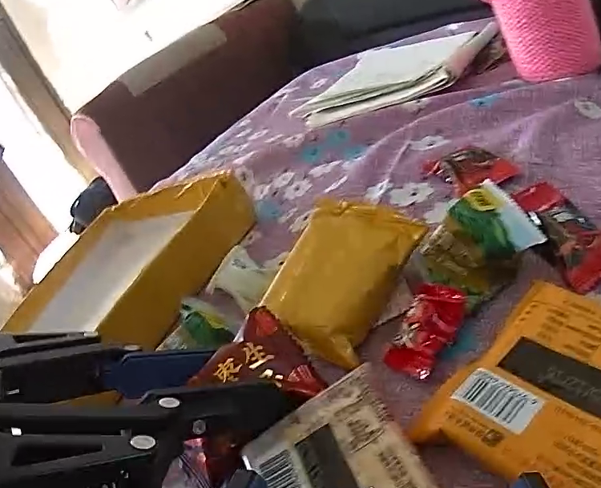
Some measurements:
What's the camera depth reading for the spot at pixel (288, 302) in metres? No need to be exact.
roughly 0.2 m

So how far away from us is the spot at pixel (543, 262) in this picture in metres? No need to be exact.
roughly 0.2 m

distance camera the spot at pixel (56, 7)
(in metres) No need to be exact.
roughly 2.6 m

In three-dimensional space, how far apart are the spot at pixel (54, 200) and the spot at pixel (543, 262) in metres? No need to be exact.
roughly 3.5 m

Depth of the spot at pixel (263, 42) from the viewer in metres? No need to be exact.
roughly 1.8 m

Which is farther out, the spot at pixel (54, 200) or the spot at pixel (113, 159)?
the spot at pixel (54, 200)

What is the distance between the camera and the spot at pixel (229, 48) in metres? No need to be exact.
roughly 1.7 m

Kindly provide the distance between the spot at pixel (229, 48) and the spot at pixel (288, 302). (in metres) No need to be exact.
roughly 1.6 m

